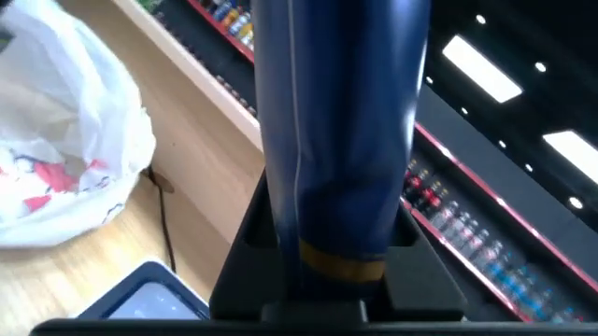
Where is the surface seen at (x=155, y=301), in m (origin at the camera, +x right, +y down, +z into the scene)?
(-0.093, 0.085, 0.197)

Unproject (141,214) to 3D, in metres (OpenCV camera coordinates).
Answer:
(-0.196, 0.055, 0.377)

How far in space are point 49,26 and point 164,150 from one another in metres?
0.257

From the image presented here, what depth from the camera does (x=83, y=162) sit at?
0.332 meters

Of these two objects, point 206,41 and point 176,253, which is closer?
point 176,253

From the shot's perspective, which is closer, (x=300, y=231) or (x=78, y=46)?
(x=300, y=231)

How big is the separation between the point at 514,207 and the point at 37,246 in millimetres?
2267

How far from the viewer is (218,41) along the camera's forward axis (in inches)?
82.10

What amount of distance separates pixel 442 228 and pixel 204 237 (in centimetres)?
177.3

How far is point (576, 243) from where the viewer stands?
186.9cm

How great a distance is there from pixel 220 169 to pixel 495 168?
1.967 metres

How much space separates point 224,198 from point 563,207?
225.4 centimetres

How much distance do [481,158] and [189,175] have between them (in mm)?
1951

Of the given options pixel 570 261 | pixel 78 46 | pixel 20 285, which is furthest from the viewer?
pixel 570 261

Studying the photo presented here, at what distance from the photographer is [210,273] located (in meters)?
0.392

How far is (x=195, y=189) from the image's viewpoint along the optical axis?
0.517 metres

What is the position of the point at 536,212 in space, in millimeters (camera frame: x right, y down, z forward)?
(1468, 263, 1890)

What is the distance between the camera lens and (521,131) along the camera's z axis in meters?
2.111

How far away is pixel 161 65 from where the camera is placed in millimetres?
521

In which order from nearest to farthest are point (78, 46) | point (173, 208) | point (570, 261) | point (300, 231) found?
point (300, 231)
point (78, 46)
point (173, 208)
point (570, 261)

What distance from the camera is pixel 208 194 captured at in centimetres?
51.3

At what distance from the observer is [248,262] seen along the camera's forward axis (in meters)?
0.074

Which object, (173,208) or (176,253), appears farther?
(173,208)
